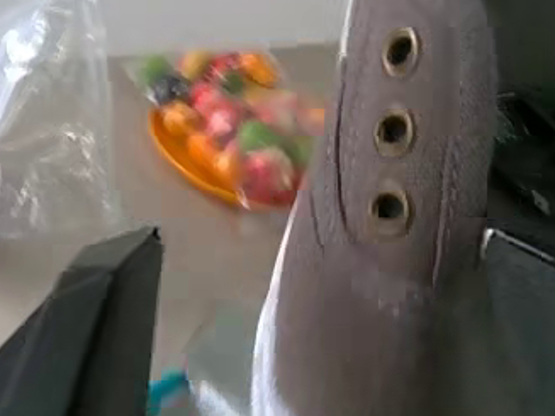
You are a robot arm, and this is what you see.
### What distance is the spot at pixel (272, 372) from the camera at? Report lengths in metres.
0.135 m

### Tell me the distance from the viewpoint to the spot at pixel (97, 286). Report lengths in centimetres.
7.6 cm

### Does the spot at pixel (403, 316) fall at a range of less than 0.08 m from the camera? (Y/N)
N

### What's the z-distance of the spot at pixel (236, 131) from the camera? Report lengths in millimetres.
481 mm

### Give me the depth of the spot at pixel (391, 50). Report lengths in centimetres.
11.4 cm

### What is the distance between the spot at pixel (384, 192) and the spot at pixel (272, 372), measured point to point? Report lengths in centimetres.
4.7 cm

